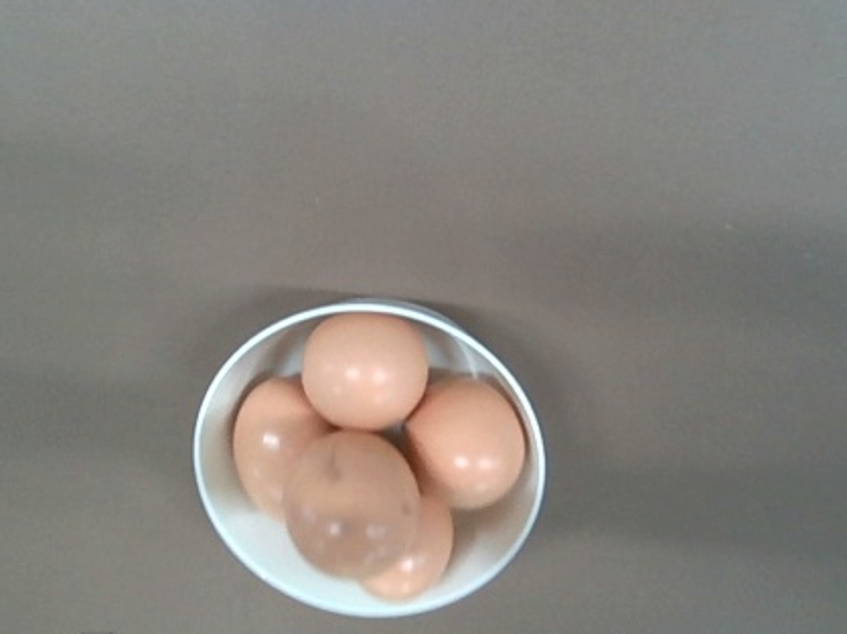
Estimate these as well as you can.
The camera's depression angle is 72°.
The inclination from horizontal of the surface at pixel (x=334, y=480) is 42°.
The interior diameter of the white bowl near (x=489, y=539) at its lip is 0.114 m.
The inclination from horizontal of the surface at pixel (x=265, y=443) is 17°.
